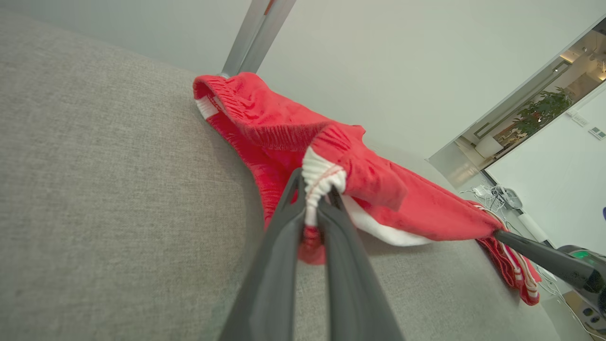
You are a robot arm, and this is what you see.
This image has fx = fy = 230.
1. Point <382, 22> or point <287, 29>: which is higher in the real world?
point <382, 22>
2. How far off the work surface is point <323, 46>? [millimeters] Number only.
44
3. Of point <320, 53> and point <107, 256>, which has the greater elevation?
point <320, 53>
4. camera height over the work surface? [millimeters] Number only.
129
